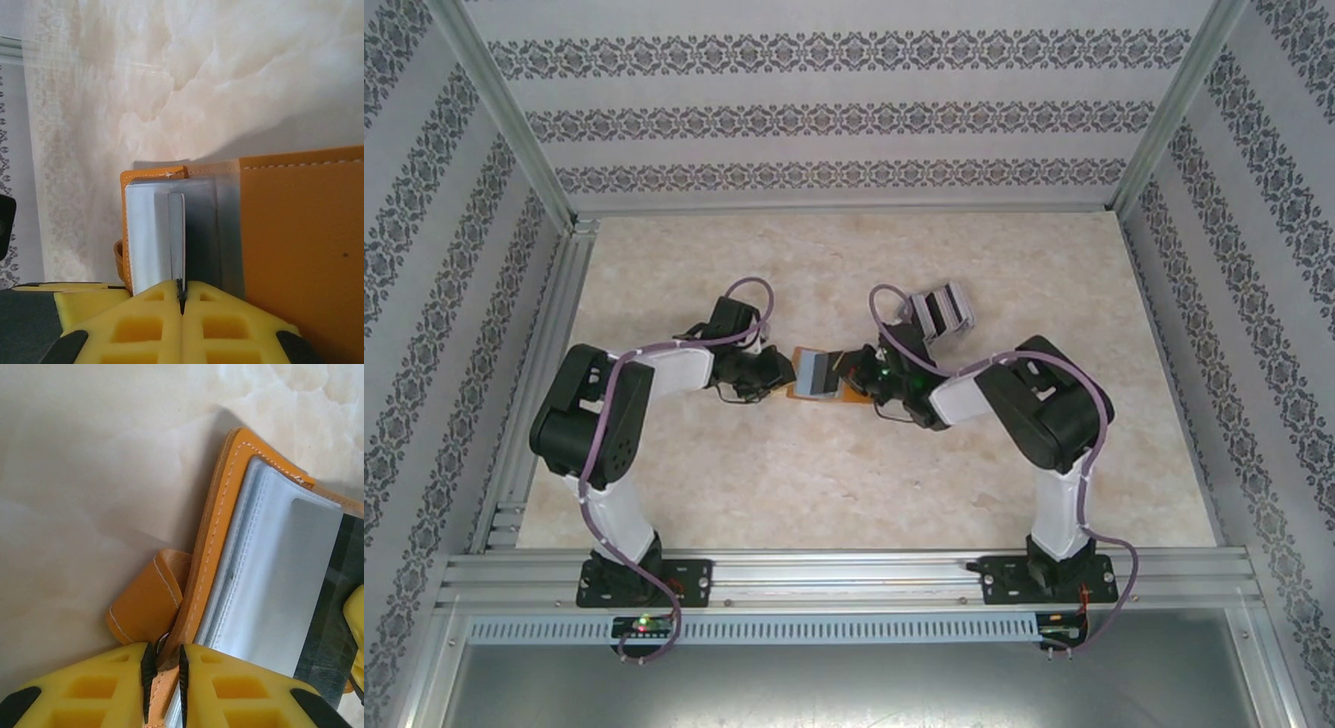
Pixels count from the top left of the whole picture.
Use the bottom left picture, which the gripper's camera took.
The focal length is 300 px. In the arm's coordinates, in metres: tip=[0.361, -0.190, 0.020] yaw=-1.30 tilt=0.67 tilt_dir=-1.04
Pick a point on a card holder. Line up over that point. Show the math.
Card holder: pixel (217, 515)
Where the gripper would land: (165, 657)
Offset right in the picture ~ 0.016 m
Offset up in the picture ~ 0.043 m
Picture right, in the arm's axes = (cos(yaw), sin(yaw)) = (cos(-1.30), sin(-1.30)) = (0.267, -0.964)
Picture up, in the arm's axes = (-sin(yaw), cos(yaw)) = (0.964, 0.267)
Move = offset right * picture right + offset up * picture up = 0.016 * (0.267, -0.964) + 0.043 * (0.964, 0.267) = (0.046, -0.004) m
New position = tip + move = (0.361, -0.190) + (0.046, -0.004) = (0.407, -0.194) m
Distance to move = sqrt(0.046**2 + (-0.004)**2) = 0.046 m
Already lined up (within 0.02 m)? 0.046 >= 0.02, so no
